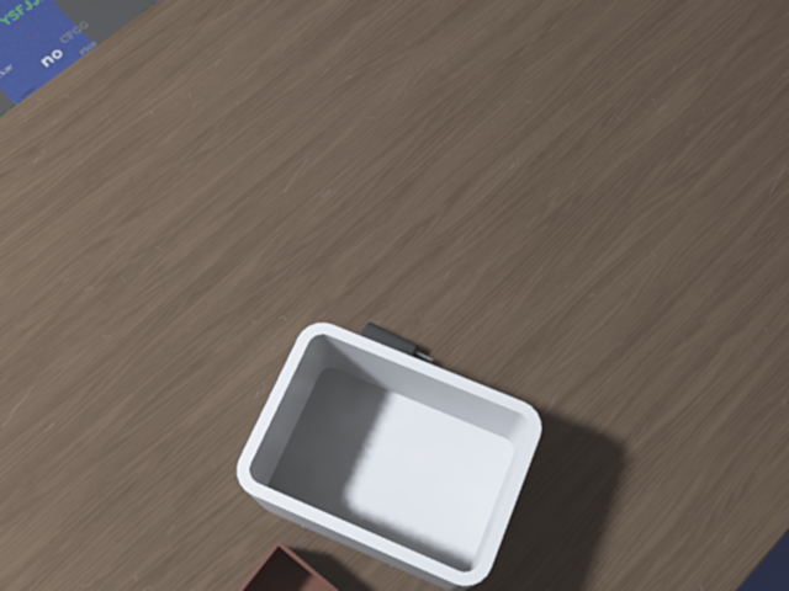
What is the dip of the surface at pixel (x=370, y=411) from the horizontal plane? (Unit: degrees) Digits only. 0
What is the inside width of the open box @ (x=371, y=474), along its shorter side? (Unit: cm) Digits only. 11.3
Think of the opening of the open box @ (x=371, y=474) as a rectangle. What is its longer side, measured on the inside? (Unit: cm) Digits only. 16.5
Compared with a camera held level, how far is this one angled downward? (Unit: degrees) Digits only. 70
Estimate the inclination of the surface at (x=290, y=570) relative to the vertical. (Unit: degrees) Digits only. 90
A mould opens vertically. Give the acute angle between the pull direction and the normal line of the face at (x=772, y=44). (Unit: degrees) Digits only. 0
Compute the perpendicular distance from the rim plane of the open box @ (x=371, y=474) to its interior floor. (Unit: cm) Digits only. 8.8
